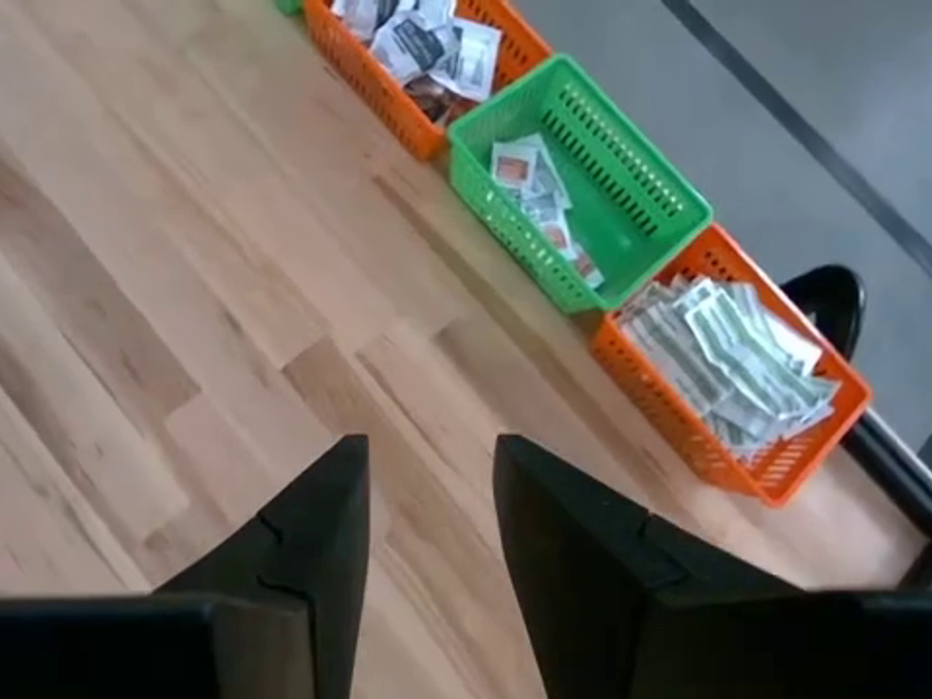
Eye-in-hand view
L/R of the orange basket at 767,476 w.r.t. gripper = right
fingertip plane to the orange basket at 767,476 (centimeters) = 23.6
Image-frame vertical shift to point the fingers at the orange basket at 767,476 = down
